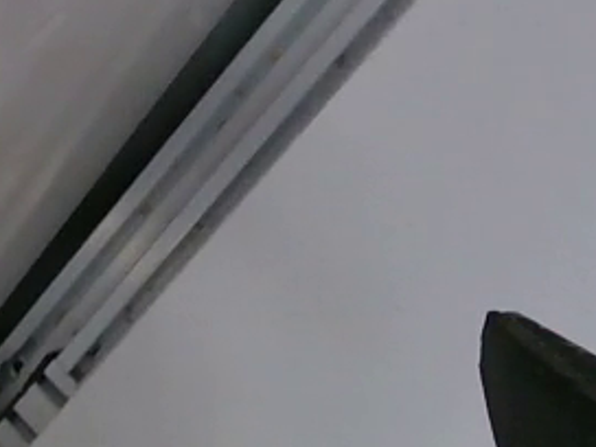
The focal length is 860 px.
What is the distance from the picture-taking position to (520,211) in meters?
0.380

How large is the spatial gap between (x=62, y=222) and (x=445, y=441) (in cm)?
24.6

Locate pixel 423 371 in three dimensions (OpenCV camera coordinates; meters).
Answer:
(0.057, 0.068, 0.394)

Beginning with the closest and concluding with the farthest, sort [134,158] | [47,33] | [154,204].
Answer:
[47,33]
[154,204]
[134,158]

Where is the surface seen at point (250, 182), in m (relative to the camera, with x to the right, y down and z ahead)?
(-0.023, -0.019, 0.413)

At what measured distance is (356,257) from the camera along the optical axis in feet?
1.314

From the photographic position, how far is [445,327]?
1.282 ft

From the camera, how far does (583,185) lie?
0.373 meters

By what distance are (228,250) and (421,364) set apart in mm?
106

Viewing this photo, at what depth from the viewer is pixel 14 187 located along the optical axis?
442mm

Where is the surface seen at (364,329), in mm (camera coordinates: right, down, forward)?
(31, 49, 401)

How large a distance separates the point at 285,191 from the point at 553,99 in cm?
12.6

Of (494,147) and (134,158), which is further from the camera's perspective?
(134,158)

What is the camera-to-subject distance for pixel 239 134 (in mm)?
416

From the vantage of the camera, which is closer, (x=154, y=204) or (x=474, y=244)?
(x=474, y=244)

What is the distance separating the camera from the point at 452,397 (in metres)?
0.392

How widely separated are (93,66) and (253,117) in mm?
82

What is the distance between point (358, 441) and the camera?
40.4 centimetres

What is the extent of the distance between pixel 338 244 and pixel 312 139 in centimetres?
5.1

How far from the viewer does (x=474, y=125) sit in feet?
1.260

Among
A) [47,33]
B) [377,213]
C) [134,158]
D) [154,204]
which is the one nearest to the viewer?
[47,33]

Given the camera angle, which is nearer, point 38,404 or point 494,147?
point 494,147

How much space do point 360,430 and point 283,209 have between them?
110 millimetres
